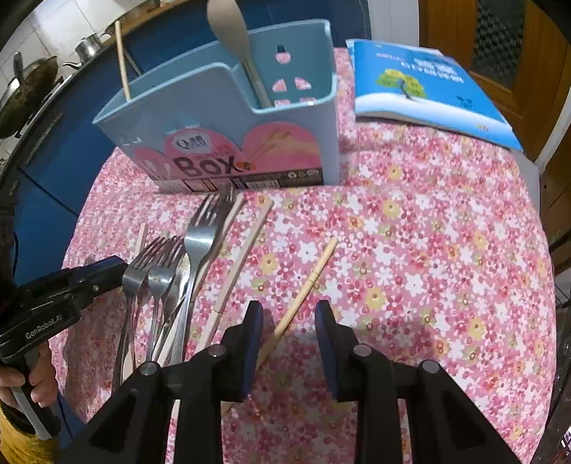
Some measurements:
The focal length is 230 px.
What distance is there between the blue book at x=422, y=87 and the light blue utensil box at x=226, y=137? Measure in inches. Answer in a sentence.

The 3D distance between the blue book at x=422, y=87 and the light blue utensil box at x=226, y=137 comes to 9.3 in.

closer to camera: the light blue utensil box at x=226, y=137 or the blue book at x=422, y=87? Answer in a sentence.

The light blue utensil box at x=226, y=137 and the blue book at x=422, y=87 differ in depth, and the closer of them is the light blue utensil box.

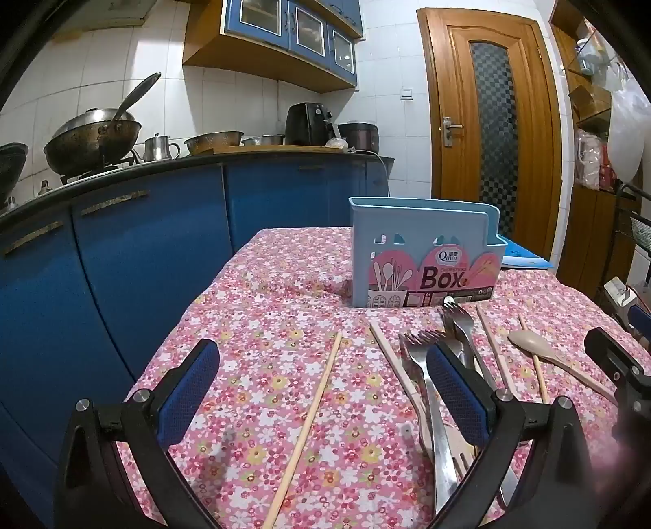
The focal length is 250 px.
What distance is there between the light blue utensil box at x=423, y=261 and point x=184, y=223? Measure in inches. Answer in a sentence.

The 3D distance between the light blue utensil box at x=423, y=261 and point x=184, y=223 comes to 19.7 in.

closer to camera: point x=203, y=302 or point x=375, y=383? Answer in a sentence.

Point x=203, y=302 and point x=375, y=383 differ in depth, and the closer of them is point x=375, y=383.

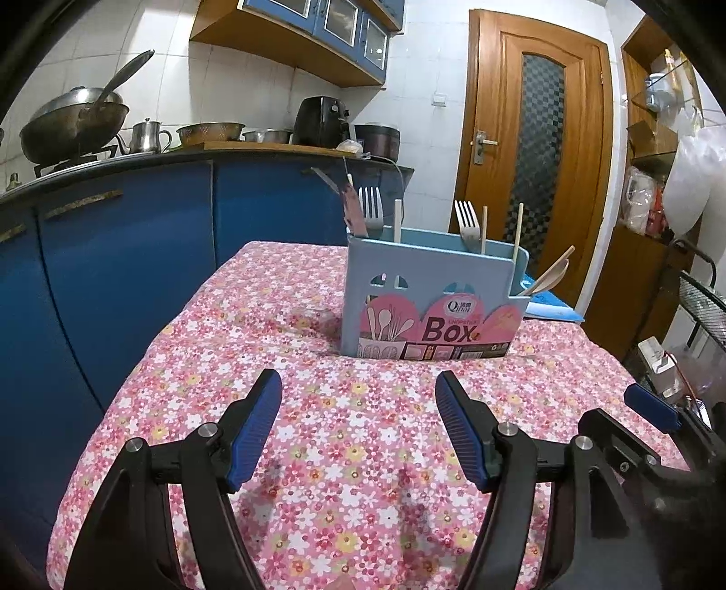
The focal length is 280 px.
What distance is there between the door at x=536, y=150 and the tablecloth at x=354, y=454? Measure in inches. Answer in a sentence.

The 3D distance between the door at x=536, y=150 and the tablecloth at x=354, y=454 comes to 61.6 in.

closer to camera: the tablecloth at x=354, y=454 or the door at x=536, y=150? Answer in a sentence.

The tablecloth at x=354, y=454 and the door at x=536, y=150 differ in depth, and the closer of them is the tablecloth.

